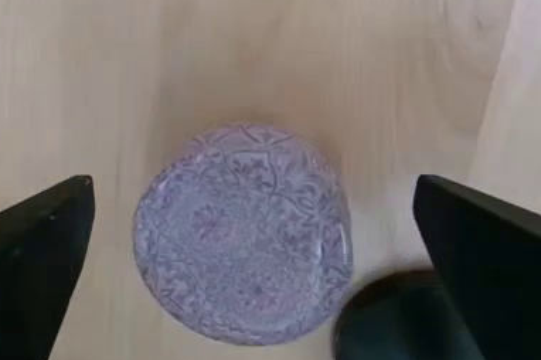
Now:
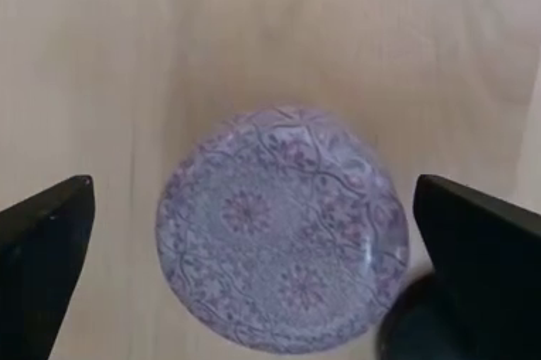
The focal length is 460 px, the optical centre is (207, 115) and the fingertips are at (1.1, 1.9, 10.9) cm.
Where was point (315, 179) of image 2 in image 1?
[271, 199]
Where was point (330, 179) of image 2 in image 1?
[285, 200]
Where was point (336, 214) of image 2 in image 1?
[289, 231]
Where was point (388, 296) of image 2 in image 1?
[332, 303]
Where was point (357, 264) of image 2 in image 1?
[306, 274]
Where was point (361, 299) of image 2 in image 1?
[308, 304]
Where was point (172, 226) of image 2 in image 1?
[146, 231]
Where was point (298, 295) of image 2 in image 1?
[254, 297]
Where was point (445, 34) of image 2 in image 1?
[407, 67]
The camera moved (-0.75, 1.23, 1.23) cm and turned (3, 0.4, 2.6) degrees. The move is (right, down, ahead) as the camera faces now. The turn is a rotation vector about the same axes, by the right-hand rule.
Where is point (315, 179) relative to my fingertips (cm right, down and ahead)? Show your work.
In image 1: (271, 199)
Lens distortion: small
With the camera's turn undone = (271, 199) rotated by (-3, -0.4, -2.6) degrees = (273, 221)
Disparity in x = 273 − 315 = -42 px
Pixels from centre = 273 − 207 = 66 px
Depth = (focal length × move right − pixels from centre × move ahead) / disparity = (460 × (-0.75) − 66 × 1.23) / (-42) = (-345 − 81.18) / (-42) = -426.18 / (-42) = 10.1 cm
Right of the camera = (x − centre x) × depth / focal length = (315 − 207) × 10.1 / 460 = 2.4 cm
Down from the camera = (y − centre y) × depth / focal length = (179 − 115) × 10.1 / 460 = 1.4 cm
Offset = (right, down, depth) − fingertips = (2.4, 1.4, 10.1) − (1.1, 1.9, 10.9) = (1.3, -0.5, -0.8) cm
Would closing now pinch that exact spot? yes
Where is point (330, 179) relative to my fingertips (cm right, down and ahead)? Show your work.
In image 1: (285, 200)
Lens distortion: small
With the camera's turn undone = (285, 200) rotated by (-3, -0.4, -2.6) degrees = (287, 221)
Disparity in x = 287 − 330 = -43 px
Pixels from centre = 287 − 207 = 80 px
Depth = (focal length × move right − pixels from centre × move ahead) / disparity = (460 × (-0.75) − 80 × 1.23) / (-43) = (-345 − 98.4) / (-43) = -443.4 / (-43) = 10.3 cm
Right of the camera = (x − centre x) × depth / focal length = (330 − 207) × 10.3 / 460 = 2.8 cm
Down from the camera = (y − centre y) × depth / focal length = (179 − 115) × 10.3 / 460 = 1.4 cm
Offset = (right, down, depth) − fingertips = (2.8, 1.4, 10.3) − (1.1, 1.9, 10.9) = (1.7, -0.5, -0.6) cm
Would closing now pinch that exact spot? yes
